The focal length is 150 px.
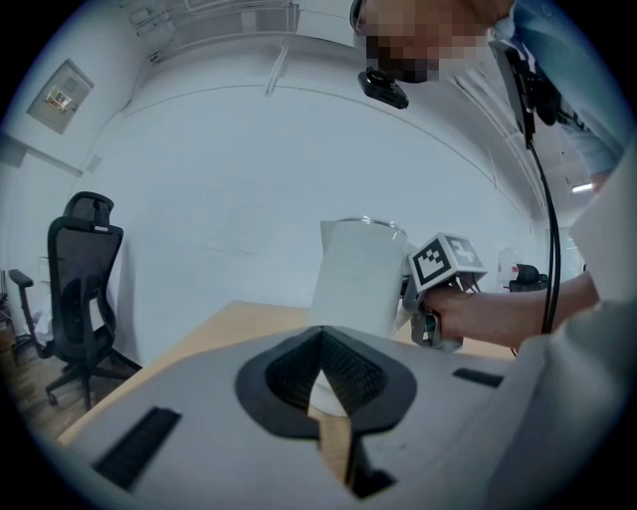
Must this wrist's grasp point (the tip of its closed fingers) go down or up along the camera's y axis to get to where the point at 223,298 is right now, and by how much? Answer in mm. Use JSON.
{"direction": "down", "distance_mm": 139}

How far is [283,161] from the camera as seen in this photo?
25.18 inches

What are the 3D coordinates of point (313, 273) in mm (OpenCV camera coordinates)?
(-33, 78, 670)

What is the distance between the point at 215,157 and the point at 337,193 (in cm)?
64.4

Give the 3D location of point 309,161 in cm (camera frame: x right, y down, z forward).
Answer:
(-5.5, -46.0, 66.1)

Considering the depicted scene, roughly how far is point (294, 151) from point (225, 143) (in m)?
0.365

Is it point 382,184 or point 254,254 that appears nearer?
point 254,254

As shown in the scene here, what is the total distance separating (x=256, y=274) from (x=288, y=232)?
232 mm

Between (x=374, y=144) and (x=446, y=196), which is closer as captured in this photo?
(x=374, y=144)

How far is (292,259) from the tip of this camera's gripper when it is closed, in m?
0.561

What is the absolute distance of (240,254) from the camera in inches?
24.19

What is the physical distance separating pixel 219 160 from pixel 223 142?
0.368 feet

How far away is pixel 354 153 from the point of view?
0.700 metres

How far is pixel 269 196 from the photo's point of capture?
2.076 ft

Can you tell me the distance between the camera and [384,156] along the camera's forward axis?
2.400ft

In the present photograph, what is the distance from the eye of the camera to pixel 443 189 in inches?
32.00

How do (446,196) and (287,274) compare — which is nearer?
(287,274)

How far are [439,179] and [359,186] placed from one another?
653 mm

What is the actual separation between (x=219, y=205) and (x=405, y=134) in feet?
3.927

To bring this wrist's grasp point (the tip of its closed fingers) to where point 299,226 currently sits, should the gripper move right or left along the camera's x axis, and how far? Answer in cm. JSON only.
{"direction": "left", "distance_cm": 10.2}

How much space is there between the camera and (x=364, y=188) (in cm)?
70.9

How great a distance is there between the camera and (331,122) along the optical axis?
0.678m

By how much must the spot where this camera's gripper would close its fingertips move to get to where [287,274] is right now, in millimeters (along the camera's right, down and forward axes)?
(-154, 28, 541)

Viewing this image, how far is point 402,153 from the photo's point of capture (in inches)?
29.72

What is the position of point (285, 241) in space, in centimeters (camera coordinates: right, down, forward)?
(-15.4, -6.4, 64.7)
